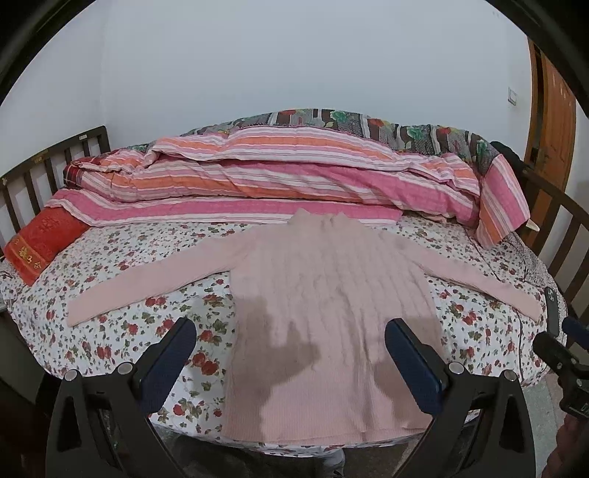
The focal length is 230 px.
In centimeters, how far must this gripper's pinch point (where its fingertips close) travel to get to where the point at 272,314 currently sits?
21.5

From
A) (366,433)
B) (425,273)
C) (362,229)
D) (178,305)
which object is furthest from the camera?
(362,229)

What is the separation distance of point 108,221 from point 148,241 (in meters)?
0.249

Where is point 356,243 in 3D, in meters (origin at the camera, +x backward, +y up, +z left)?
(-0.482, 0.016, -0.143)

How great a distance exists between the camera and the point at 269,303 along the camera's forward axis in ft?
1.153

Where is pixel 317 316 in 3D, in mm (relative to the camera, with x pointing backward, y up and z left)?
(-329, -98, -39)

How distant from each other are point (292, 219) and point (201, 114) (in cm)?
57.0

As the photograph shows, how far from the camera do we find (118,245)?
0.461 meters

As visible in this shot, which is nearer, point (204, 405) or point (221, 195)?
point (204, 405)

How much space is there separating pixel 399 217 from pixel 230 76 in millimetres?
734

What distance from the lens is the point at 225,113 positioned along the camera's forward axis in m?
0.667

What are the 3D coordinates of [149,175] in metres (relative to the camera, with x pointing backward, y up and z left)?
(-0.561, 0.232, 0.435)

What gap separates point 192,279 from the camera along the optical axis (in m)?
0.393

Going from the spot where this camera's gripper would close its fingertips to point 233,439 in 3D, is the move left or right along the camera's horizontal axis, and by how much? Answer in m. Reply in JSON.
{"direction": "left", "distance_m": 0.069}

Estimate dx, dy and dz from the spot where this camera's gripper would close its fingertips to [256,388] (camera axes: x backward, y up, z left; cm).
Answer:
(-11.6, -14.2, 4.5)

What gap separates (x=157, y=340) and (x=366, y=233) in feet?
1.613

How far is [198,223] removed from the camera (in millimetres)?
548

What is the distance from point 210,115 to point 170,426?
884 millimetres

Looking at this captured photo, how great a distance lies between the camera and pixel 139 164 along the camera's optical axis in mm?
575

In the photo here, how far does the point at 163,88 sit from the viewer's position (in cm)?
61.4

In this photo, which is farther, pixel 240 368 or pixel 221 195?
pixel 221 195

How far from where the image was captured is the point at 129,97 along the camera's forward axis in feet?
2.051

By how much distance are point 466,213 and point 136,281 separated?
923mm

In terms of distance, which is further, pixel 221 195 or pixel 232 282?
pixel 221 195

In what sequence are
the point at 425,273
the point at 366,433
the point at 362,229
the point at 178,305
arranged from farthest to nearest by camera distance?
the point at 362,229 → the point at 425,273 → the point at 178,305 → the point at 366,433

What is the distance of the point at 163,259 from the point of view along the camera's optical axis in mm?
428

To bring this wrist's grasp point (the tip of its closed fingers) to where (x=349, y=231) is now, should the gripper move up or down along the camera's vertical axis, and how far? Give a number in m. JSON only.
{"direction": "up", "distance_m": 0.082}
